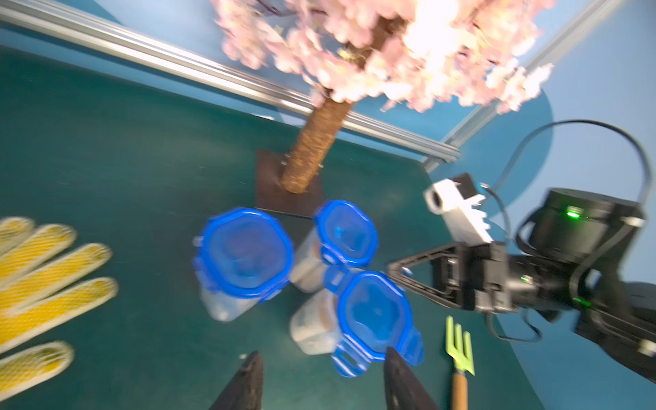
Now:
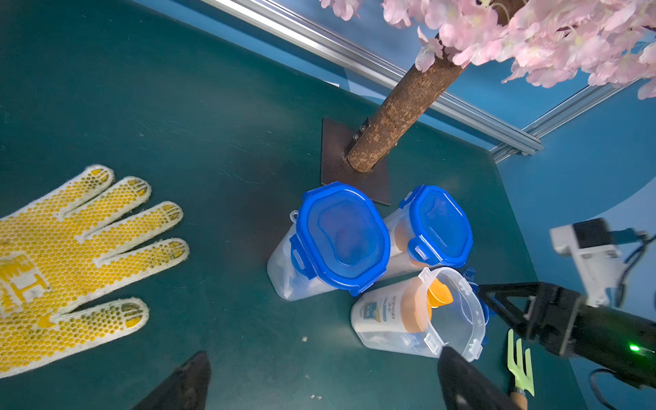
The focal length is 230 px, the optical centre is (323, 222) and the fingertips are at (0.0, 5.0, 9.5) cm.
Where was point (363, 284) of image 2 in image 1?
[266, 292]
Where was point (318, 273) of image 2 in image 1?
[220, 288]
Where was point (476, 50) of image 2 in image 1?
[347, 90]
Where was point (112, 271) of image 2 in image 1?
[29, 319]
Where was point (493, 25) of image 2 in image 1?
[353, 72]
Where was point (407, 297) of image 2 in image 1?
[322, 300]
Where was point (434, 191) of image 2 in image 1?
[340, 204]
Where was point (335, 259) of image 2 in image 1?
[237, 274]
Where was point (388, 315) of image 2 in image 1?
[313, 319]
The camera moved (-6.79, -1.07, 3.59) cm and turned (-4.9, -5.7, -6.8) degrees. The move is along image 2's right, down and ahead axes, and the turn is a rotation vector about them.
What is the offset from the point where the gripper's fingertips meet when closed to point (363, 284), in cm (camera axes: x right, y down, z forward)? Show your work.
Match in image 1: (266, 292)
Lens distortion: small
With the camera's turn undone = (266, 292) rotated by (4.9, 5.7, 6.8) degrees = (284, 264)
Shift in x = 284 - 363 = -79 px
Pixels from centre = 284 - 323 = -39 px
Depth = (focal length * move right - pixels from centre * move ahead) / shift = (230 * (-6.79) - (-39) * 3.59) / (-79) = (-1561.7 - (-140.01)) / (-79) = -1421.69 / (-79) = 18.0 cm
Right of the camera ≈ 3.1 cm
Down from the camera ≈ 4.5 cm
Offset = (right, down, depth) - fingertips = (3.1, 4.5, 18.0) - (0.0, 5.0, 9.5) = (3.1, -0.5, 8.5) cm
Would the fingertips close on that exact spot? no
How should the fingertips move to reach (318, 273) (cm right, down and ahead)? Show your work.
Match in image 1: (220, 288)
Lens distortion: small
With the camera's turn undone = (220, 288) rotated by (4.9, 5.7, 6.8) degrees = (242, 255)
Shift in x = 242 - 318 = -76 px
Pixels from centre = 242 - 323 = -81 px
Depth = (focal length * move right - pixels from centre * move ahead) / shift = (230 * (-6.79) - (-81) * 3.59) / (-76) = (-1561.7 - (-290.79)) / (-76) = -1270.91 / (-76) = 16.7 cm
Right of the camera ≈ -0.3 cm
Down from the camera ≈ 3.4 cm
Offset = (right, down, depth) - fingertips = (-0.3, 3.4, 16.7) - (0.0, 5.0, 9.5) = (-0.3, -1.6, 7.2) cm
Would the fingertips close on that exact spot? no
